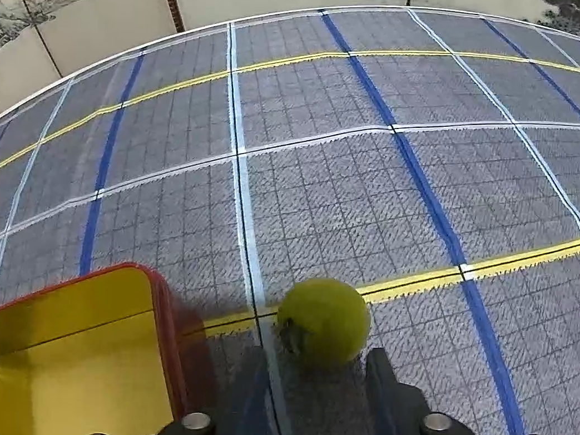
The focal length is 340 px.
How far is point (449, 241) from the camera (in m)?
0.169
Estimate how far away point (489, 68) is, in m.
0.251
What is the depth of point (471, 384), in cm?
13.6
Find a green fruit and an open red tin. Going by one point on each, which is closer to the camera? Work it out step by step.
Green fruit: pixel (324, 322), depth ≈ 11.9 cm
Open red tin: pixel (51, 375), depth ≈ 14.1 cm
Depths: 11.9 < 14.1
Closer: green fruit
